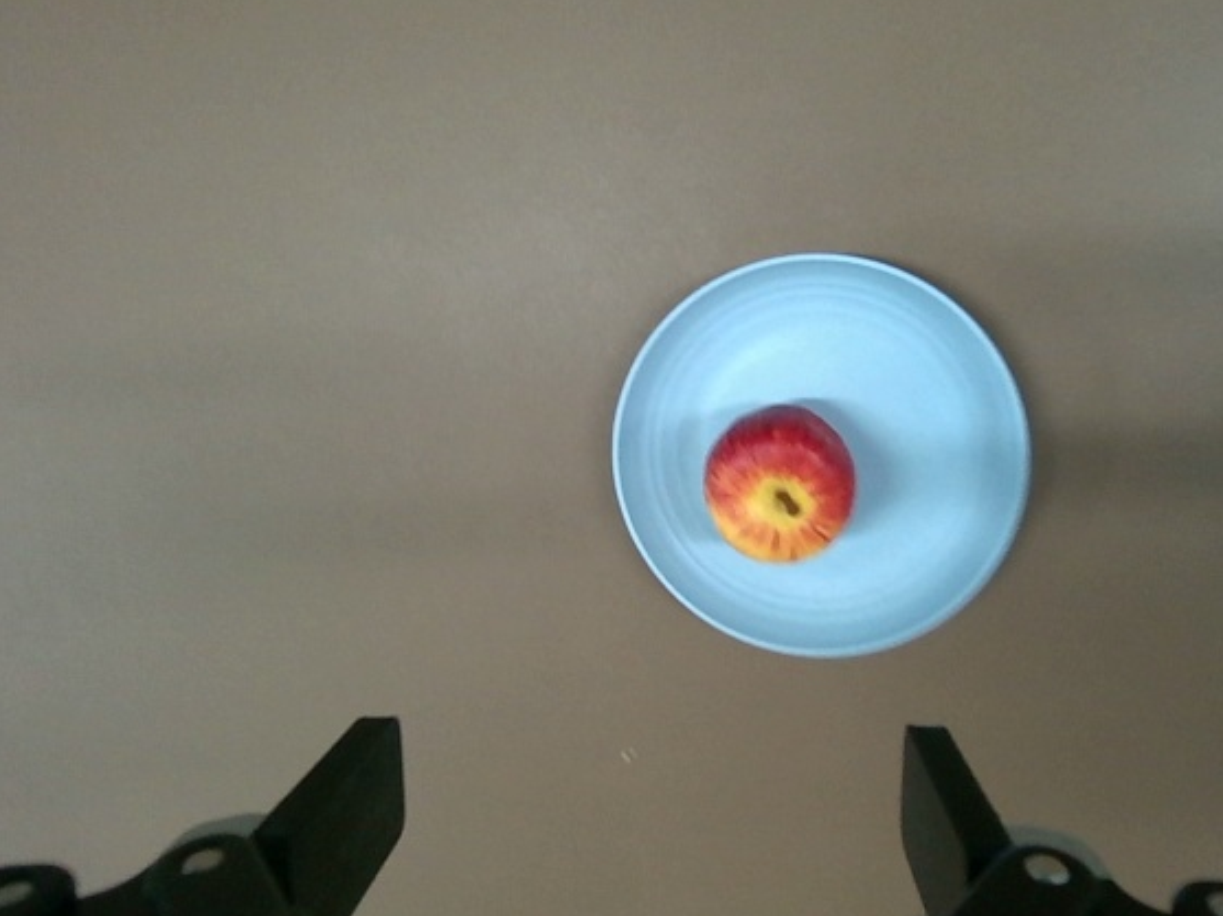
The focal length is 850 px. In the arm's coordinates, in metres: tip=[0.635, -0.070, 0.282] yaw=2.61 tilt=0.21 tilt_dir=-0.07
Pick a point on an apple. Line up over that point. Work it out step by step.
Apple: pixel (778, 484)
Where the gripper would land: (777, 504)
Error right in the picture ≈ 0.000 m
Error up in the picture ≈ 0.009 m
Picture right, in the arm's axes = (cos(yaw), sin(yaw)) = (cos(2.61), sin(2.61)) = (-0.862, 0.507)
Picture up, in the arm's axes = (-sin(yaw), cos(yaw)) = (-0.507, -0.862)
Move = error right × picture right + error up × picture up = 0.000 × (-0.862, 0.507) + 0.009 × (-0.507, -0.862) = (-0.005, -0.008) m
New position = tip + move = (0.635, -0.070) + (-0.005, -0.008) = (0.630, -0.078) m
Length of the move = √((-0.005)² + (-0.008)²) = 0.009 m
Lined up already (within 0.02 m)? 0.009 < 0.02, so yes
